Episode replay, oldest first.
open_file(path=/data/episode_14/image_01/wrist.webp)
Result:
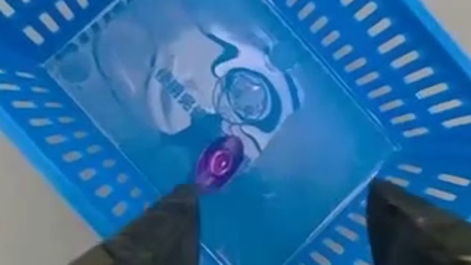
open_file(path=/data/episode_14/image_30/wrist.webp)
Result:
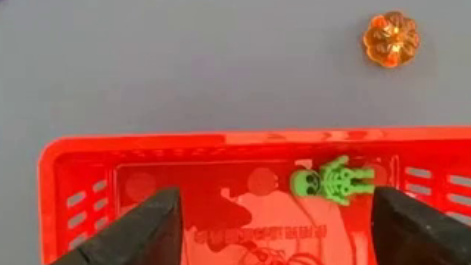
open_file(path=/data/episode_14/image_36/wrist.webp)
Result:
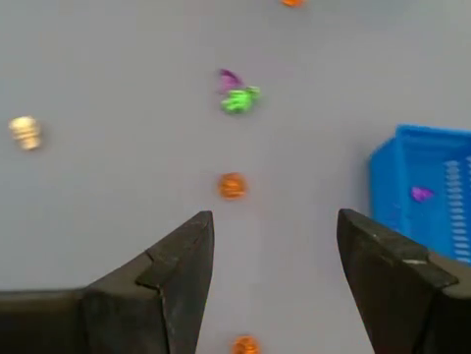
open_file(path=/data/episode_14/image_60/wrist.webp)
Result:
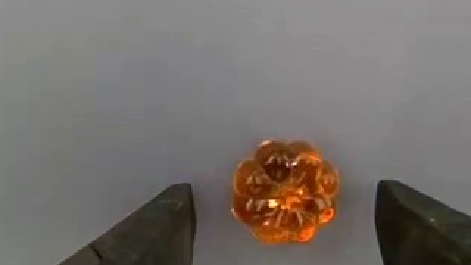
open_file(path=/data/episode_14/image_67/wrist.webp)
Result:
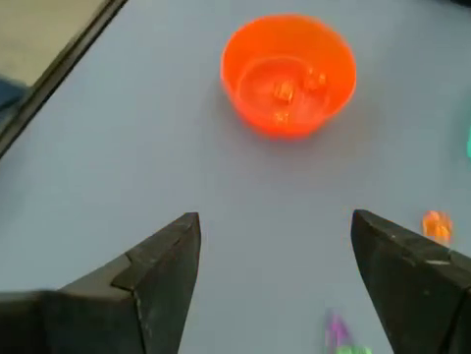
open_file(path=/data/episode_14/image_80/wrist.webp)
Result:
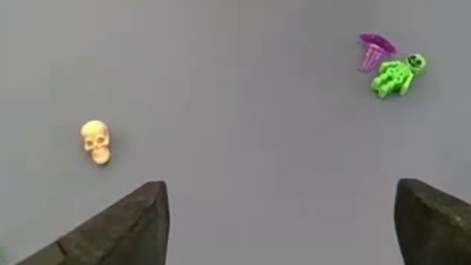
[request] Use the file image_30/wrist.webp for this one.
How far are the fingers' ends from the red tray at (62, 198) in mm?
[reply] 72
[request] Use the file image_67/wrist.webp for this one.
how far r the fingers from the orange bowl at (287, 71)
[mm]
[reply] 250
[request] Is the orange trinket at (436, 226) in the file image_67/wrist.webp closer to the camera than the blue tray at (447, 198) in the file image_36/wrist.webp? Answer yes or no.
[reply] yes
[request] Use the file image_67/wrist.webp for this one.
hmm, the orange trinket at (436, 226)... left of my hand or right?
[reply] right
